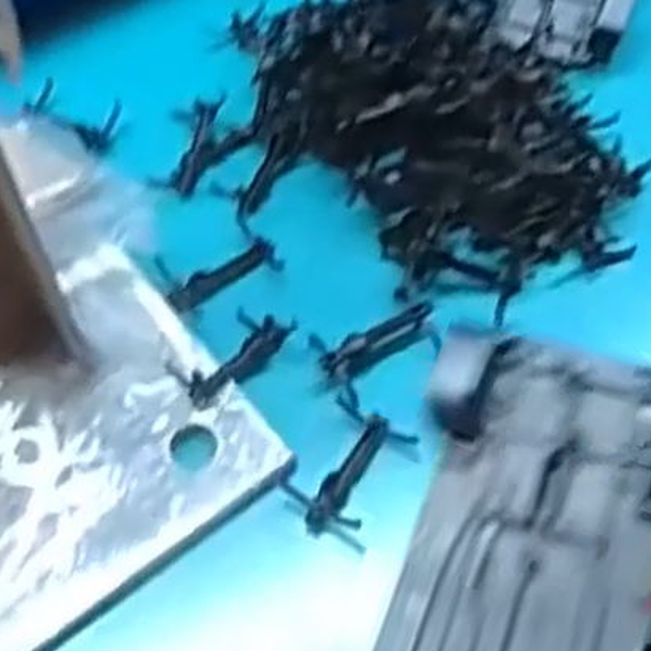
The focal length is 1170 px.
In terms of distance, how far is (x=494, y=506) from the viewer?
1.124 feet

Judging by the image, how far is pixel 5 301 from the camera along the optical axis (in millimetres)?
457

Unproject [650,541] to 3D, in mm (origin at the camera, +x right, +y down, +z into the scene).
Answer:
(90, 60, 329)

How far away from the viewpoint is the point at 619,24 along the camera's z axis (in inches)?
20.57

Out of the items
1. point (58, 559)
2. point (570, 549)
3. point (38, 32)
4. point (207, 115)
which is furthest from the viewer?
point (38, 32)

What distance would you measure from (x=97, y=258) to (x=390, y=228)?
127mm

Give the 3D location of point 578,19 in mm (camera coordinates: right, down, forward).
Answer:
(120, -144, 542)

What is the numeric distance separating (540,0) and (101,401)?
0.28m

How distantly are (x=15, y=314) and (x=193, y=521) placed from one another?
0.11 m

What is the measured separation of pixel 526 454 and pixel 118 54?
1.028 ft

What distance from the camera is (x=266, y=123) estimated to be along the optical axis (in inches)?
20.72

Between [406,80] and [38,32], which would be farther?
[38,32]

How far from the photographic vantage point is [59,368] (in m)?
0.47

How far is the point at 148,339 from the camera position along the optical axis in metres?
0.47

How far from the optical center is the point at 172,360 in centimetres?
46.7

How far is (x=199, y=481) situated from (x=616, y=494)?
6.50 inches

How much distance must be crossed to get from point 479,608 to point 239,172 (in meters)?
0.25

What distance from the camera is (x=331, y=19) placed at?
49.3 cm

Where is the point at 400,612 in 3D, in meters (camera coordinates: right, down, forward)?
(0.021, 0.080, 0.334)

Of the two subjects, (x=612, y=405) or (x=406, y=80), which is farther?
(x=406, y=80)

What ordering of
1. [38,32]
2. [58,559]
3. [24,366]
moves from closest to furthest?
[58,559] → [24,366] → [38,32]

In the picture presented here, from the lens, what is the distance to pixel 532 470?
1.140 feet

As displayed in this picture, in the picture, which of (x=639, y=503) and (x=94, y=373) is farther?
(x=94, y=373)
